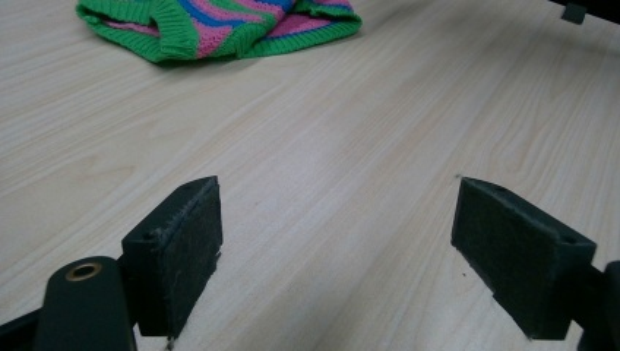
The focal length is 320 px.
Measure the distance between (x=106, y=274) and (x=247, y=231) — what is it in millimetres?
95

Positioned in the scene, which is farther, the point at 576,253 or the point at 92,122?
the point at 92,122

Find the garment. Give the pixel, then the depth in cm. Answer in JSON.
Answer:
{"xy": [218, 25], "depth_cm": 23.0}

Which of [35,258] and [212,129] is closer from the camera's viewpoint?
[35,258]

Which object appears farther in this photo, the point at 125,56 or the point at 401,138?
the point at 125,56

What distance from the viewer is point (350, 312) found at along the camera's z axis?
0.14 m

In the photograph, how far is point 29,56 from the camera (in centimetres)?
22.3

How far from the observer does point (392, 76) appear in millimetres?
247

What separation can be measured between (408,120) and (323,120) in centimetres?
5.9

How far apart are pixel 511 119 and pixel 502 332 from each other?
6.11 inches

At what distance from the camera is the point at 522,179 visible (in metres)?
0.19

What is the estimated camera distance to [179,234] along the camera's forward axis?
7.1 centimetres

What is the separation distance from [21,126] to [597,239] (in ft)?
1.09

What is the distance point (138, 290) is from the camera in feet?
0.22

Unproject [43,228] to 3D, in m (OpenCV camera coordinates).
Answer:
(-0.126, 0.025, 0.148)

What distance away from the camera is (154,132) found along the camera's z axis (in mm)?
191

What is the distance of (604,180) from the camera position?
200mm

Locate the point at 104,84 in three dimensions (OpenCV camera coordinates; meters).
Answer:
(-0.139, -0.062, 0.213)
